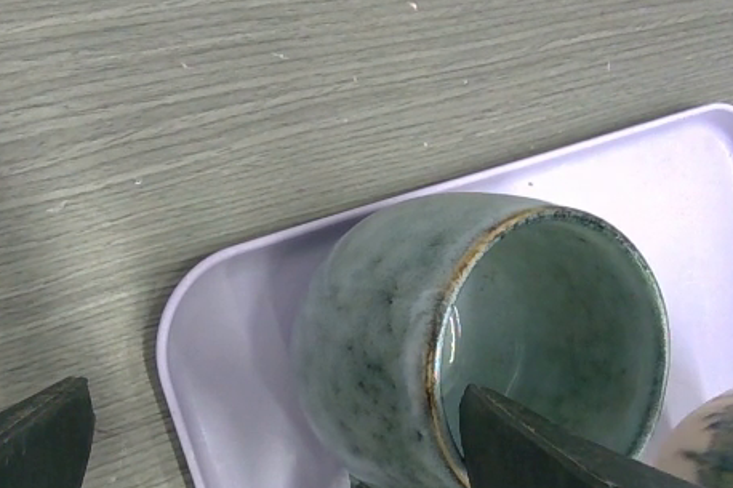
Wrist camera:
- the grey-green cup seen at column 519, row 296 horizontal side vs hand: right
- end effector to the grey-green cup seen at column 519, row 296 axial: 2.2 inches
